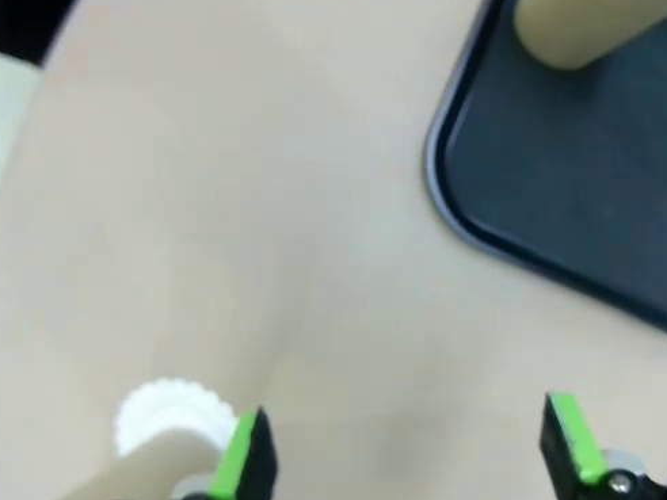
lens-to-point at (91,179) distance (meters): 0.320
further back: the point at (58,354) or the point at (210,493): point at (58,354)
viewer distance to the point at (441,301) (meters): 0.308
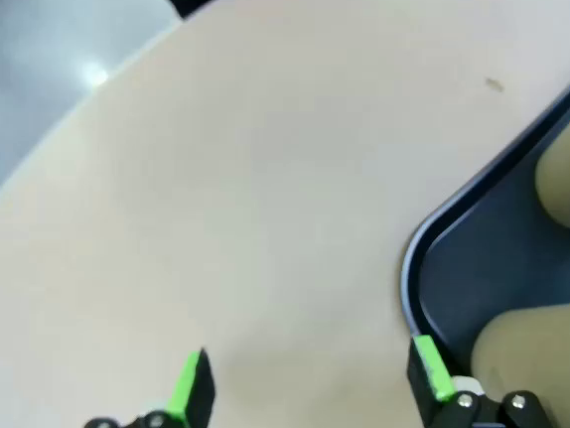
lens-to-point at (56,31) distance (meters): 1.600
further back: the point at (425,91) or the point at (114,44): point at (114,44)
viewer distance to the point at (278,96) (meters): 0.277
